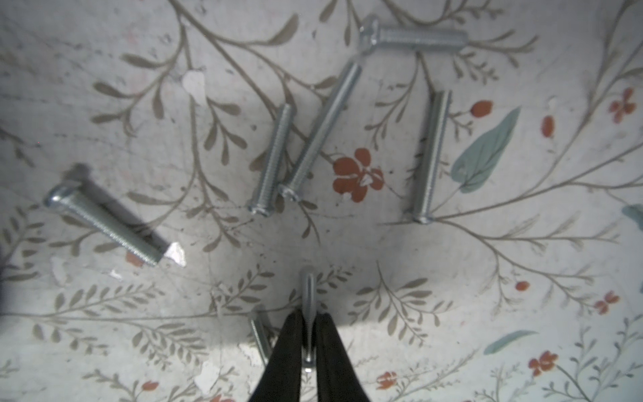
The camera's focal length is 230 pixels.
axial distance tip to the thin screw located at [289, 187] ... 0.6 cm
